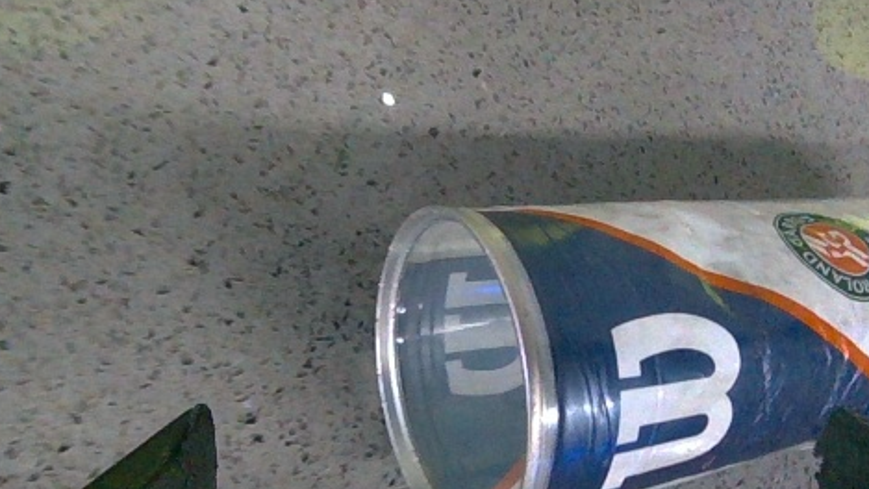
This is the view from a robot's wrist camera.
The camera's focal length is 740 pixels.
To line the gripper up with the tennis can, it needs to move 1.7 cm to the right.
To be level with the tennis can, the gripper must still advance 3.3 cm.
